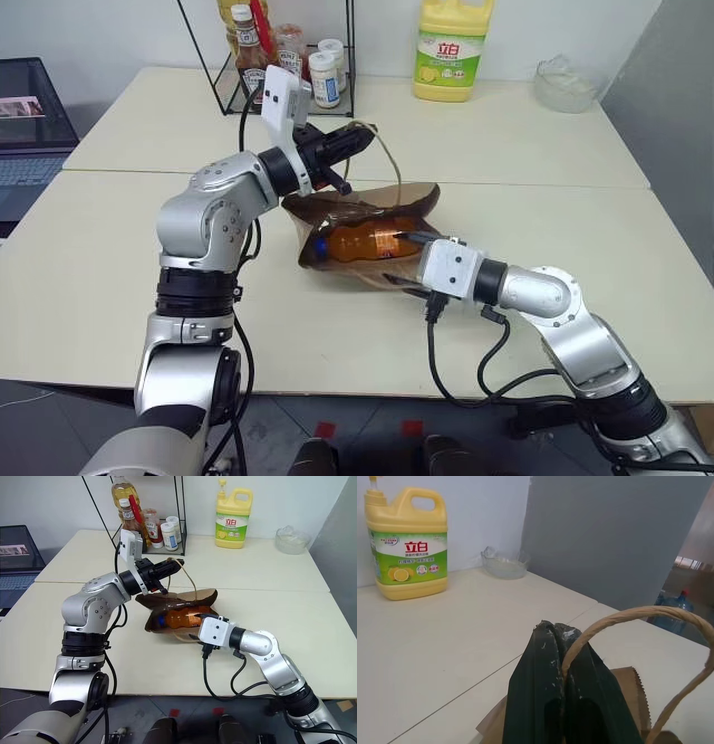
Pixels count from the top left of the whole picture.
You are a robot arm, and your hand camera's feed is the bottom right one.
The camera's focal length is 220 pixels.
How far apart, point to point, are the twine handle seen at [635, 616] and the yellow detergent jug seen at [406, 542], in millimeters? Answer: 473 millimetres
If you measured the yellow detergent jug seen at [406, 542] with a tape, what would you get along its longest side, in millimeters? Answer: 217 millimetres
